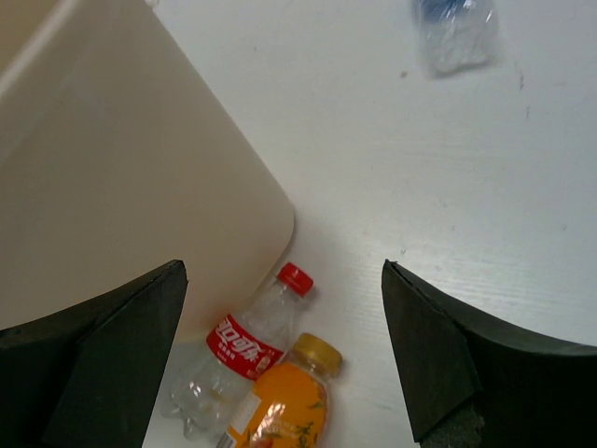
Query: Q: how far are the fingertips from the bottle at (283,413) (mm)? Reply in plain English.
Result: Distance from the claw tips to the bottle at (283,413) is estimated at 153 mm.
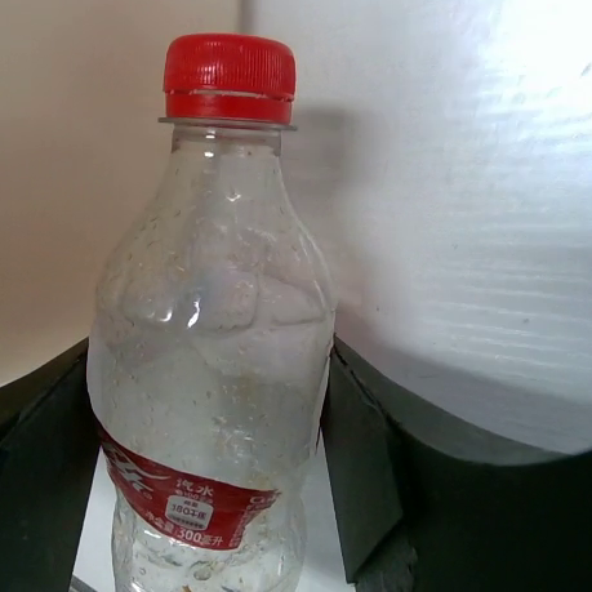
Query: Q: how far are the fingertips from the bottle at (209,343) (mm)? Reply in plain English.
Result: Distance from the claw tips to the bottle at (209,343) is estimated at 49 mm.
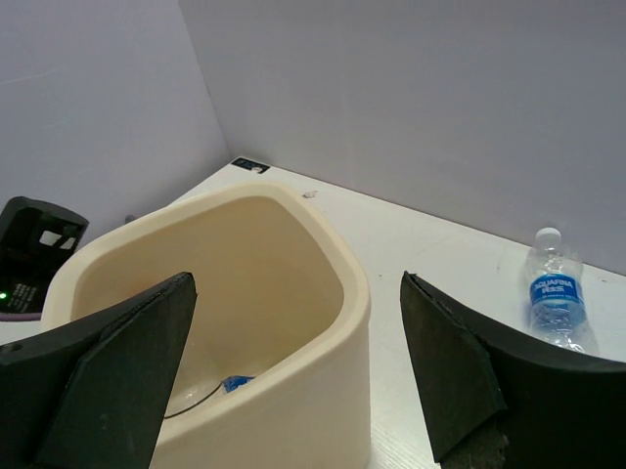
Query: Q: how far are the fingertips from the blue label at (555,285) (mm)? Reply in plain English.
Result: Distance from the claw tips to the blue label at (555,285) is estimated at 430 mm.
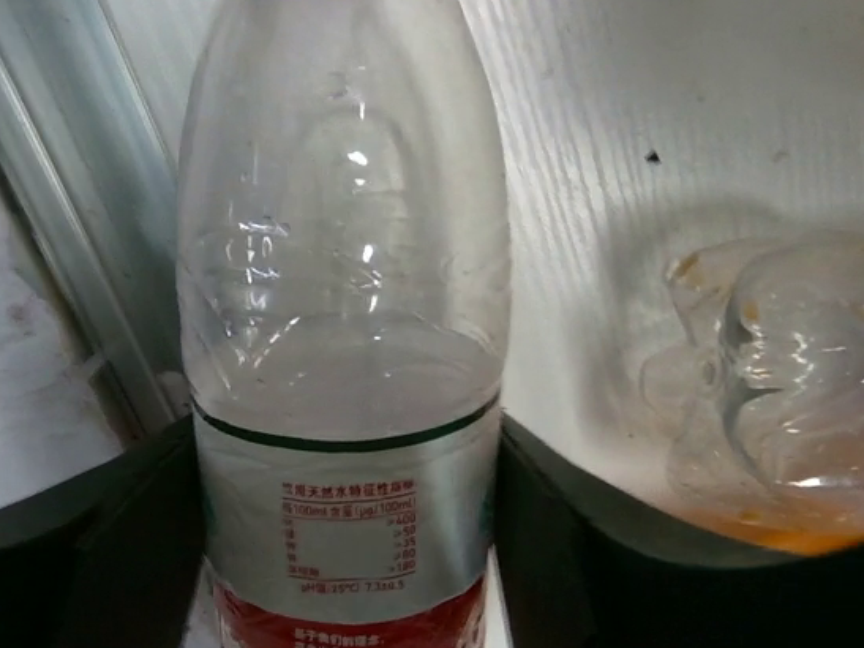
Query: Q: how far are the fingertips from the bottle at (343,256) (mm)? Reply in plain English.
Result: Distance from the claw tips to the bottle at (343,256) is estimated at 59 mm.
